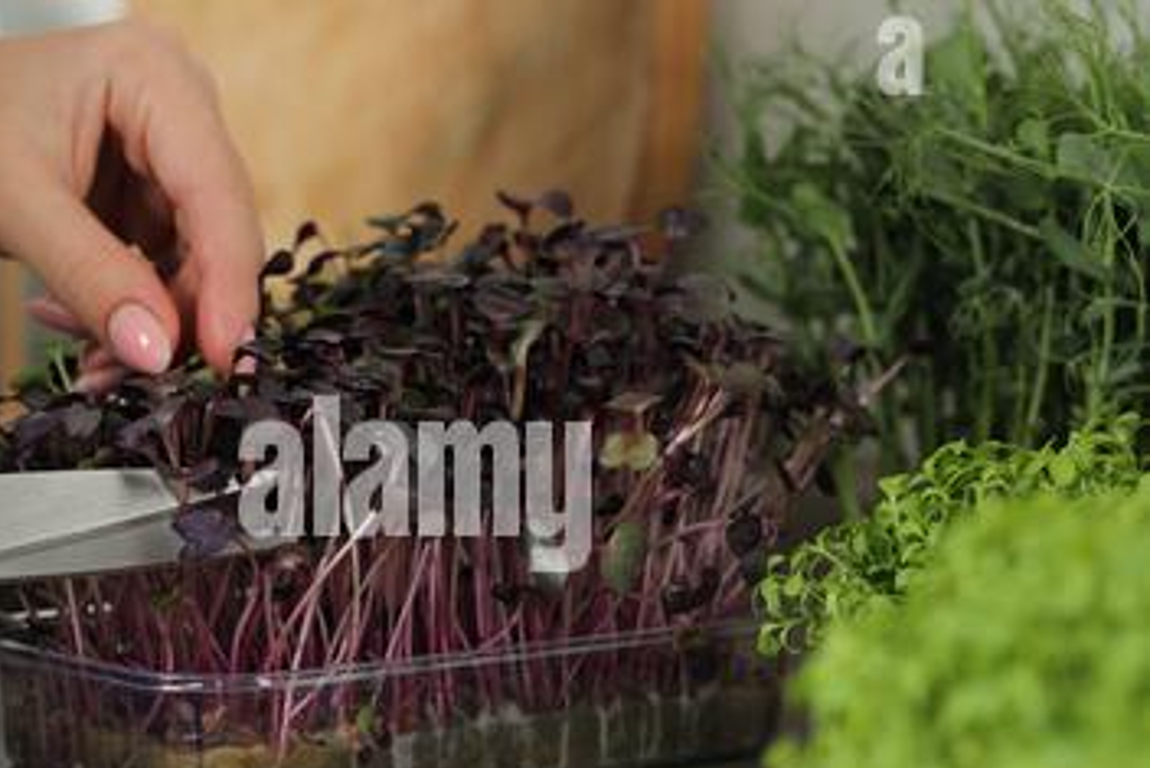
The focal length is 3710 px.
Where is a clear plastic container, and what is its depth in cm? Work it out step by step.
Location: (380, 720)
Edge pixels: (8, 733), (779, 701)
Span in the image = √((779 − 8)² + (733 − 701)²) = 772 px
Real span ≈ 17.1 cm
Distance from the camera = focal length × real span ÷ span in the image = 3710 × 17.1 ÷ 772 = 82.2 cm
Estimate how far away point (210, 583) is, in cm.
81.3
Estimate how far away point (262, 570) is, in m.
0.808
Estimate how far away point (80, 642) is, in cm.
81.8
